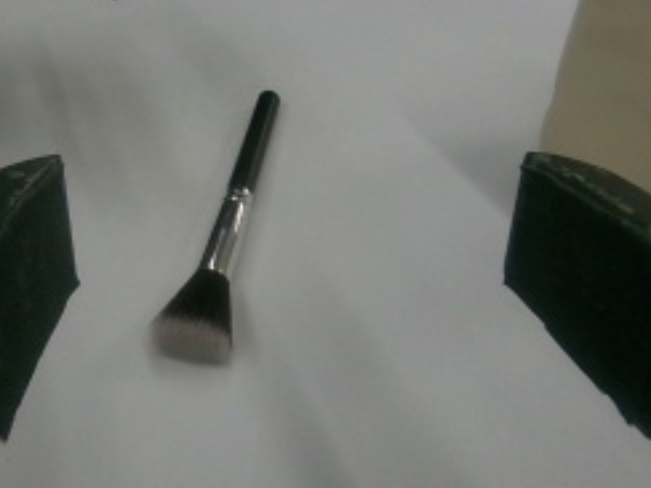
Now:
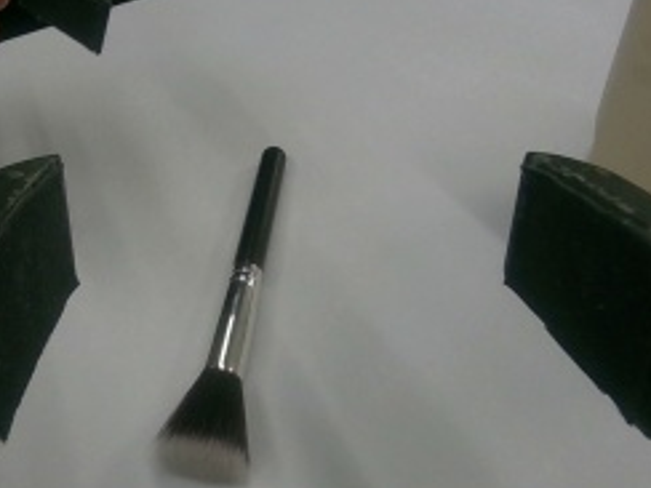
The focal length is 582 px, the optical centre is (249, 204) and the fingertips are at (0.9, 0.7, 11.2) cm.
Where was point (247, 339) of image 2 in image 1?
[236, 251]
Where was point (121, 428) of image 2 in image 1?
[121, 319]
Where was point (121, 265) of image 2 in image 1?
[124, 196]
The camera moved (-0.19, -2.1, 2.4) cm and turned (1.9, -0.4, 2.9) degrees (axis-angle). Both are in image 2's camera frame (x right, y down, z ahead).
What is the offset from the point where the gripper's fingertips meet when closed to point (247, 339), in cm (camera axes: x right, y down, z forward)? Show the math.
Match in image 1: (236, 251)
Lens distortion: small
With the camera's turn undone = (236, 251) rotated by (-1.9, 0.4, -2.9) degrees = (243, 271)
Disparity in y = 271 - 339 = -68 px
Pixels from centre = 271 - 204 = 67 px
Depth = (focal length · move down - pixels from centre · move ahead) / disparity = (582 · (-2.1) - 67 · 2.4) / (-68) = (-1222.2 - 160.8) / (-68) = -1383 / (-68) = 20.3 cm
Right of the camera = (x - centre x) · depth / focal length = (247 - 249) · 20.3 / 582 = -0.1 cm
Down from the camera = (y - centre y) · depth / focal length = (339 - 204) · 20.3 / 582 = 4.7 cm
Offset = (right, down, depth) - fingertips = (-0.1, 4.7, 20.3) - (0.9, 0.7, 11.2) = (-1.0, 4.0, 9.1) cm
Between the fingers? no
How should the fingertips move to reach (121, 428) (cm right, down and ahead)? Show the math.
Match in image 1: (121, 319)
Lens distortion: small
With the camera's turn undone = (121, 319) rotated by (-1.9, 0.4, -2.9) degrees = (131, 345)
Disparity in y = 345 - 428 = -83 px
Pixels from centre = 345 - 204 = 141 px
Depth = (focal length · move down - pixels from centre · move ahead) / disparity = (582 · (-2.1) - 141 · 2.4) / (-83) = (-1222.2 - 338.4) / (-83) = -1560.6 / (-83) = 18.8 cm
Right of the camera = (x - centre x) · depth / focal length = (121 - 249) · 18.8 / 582 = -4.1 cm
Down from the camera = (y - centre y) · depth / focal length = (428 - 204) · 18.8 / 582 = 7.2 cm
Offset = (right, down, depth) - fingertips = (-4.1, 7.2, 18.8) - (0.9, 0.7, 11.2) = (-5.0, 6.5, 7.6) cm
Between the fingers? no
